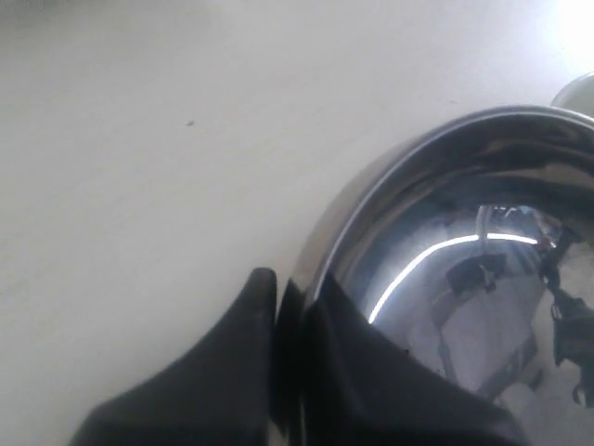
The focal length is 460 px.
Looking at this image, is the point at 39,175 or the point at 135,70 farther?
the point at 135,70

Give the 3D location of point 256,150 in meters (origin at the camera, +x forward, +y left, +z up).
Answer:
(0.208, 0.018, 0.024)

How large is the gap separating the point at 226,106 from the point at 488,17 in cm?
17.3

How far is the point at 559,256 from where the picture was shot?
6.64 inches

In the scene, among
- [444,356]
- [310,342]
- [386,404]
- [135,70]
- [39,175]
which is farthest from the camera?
[135,70]

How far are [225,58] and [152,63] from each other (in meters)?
0.033

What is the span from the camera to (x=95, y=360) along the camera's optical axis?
0.169 metres

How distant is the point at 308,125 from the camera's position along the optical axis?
0.719 ft

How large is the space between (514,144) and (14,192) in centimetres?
18.3

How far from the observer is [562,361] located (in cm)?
16.0

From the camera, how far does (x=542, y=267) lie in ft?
0.545

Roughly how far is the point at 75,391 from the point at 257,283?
0.332ft

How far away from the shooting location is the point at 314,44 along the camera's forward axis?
233 mm

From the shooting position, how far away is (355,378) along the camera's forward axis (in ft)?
0.226

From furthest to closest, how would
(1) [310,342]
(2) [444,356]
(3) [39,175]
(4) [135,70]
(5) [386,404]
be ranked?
1. (4) [135,70]
2. (3) [39,175]
3. (2) [444,356]
4. (1) [310,342]
5. (5) [386,404]

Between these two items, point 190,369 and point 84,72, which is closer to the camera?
point 190,369

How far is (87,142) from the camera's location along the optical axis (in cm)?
18.8

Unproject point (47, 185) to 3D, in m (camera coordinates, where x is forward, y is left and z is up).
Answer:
(0.179, 0.096, 0.007)

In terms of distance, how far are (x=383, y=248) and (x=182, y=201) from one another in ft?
0.290

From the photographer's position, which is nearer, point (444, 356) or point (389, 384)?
point (389, 384)

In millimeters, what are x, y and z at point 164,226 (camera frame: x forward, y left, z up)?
(188, 54, -10)

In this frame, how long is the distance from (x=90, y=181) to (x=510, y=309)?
0.165 metres

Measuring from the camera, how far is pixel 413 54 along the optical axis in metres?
0.250
